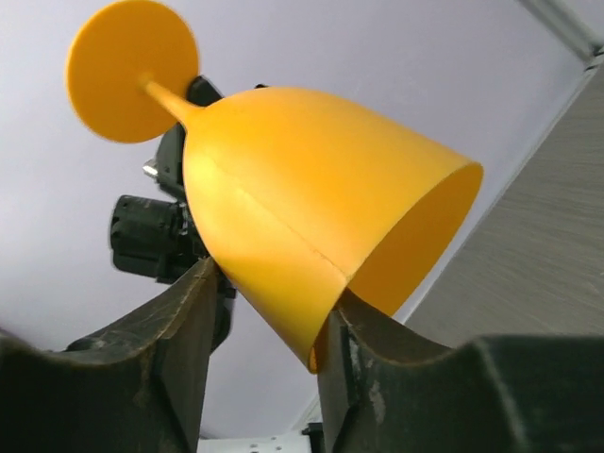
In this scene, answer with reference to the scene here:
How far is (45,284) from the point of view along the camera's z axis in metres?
0.669

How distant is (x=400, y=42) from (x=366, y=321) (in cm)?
72.5

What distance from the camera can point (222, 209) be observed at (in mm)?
130

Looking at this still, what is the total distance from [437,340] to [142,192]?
0.530 m

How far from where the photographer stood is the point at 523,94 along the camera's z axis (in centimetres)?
78.5

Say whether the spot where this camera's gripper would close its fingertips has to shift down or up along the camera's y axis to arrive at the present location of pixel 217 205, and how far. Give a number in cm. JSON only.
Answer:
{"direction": "up", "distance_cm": 2.4}

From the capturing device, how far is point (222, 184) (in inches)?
5.10

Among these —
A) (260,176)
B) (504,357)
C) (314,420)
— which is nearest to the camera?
(504,357)

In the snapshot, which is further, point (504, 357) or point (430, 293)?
point (430, 293)

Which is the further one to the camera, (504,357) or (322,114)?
(322,114)

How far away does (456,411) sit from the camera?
0.136 feet

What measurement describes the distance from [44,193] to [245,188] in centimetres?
65.6

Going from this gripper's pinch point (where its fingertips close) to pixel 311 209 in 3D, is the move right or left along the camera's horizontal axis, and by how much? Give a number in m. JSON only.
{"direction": "right", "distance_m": 0.017}

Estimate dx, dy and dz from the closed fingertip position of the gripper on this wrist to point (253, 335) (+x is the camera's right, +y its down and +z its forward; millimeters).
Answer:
(-79, 190, 622)

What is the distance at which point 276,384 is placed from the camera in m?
0.804

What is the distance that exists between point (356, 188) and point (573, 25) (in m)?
0.861

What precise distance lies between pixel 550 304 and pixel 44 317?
2.543ft

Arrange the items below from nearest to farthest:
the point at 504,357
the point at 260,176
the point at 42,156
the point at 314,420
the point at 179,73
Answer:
1. the point at 504,357
2. the point at 260,176
3. the point at 179,73
4. the point at 42,156
5. the point at 314,420

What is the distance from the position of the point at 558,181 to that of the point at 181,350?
684mm

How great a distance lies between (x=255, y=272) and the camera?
122 mm

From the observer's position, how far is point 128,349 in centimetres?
6.9

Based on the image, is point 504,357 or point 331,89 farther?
point 331,89

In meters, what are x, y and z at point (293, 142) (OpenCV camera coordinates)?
(-0.003, -0.025, 0.123)

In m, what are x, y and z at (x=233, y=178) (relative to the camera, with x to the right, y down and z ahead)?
(-0.022, -0.015, 0.127)

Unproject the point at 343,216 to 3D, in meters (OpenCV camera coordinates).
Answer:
(0.010, -0.003, 0.106)

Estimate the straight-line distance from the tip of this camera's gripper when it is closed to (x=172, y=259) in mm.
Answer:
244

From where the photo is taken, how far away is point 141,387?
0.058 metres
